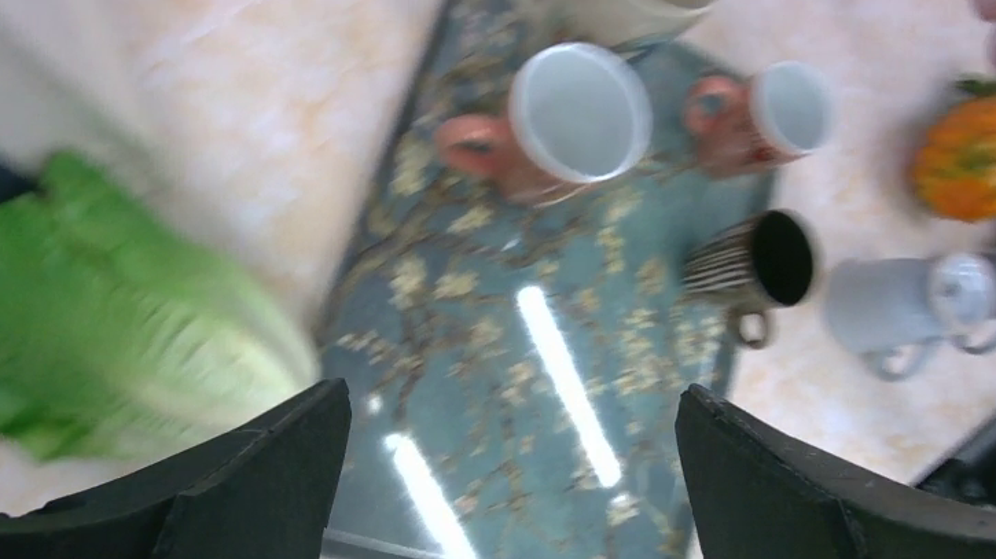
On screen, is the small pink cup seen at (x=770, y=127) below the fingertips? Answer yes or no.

No.

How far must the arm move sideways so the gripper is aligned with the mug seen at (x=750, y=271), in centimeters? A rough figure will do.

Right 16 cm.

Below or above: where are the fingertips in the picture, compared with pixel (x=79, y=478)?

Above.

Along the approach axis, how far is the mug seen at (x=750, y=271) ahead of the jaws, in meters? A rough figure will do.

About 0.19 m.

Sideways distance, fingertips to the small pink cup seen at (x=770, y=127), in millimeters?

Right 177 mm.

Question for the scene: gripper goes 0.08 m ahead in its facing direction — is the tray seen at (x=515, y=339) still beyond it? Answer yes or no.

Yes.

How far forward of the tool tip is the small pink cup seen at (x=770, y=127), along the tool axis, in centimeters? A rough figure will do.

About 28 cm.

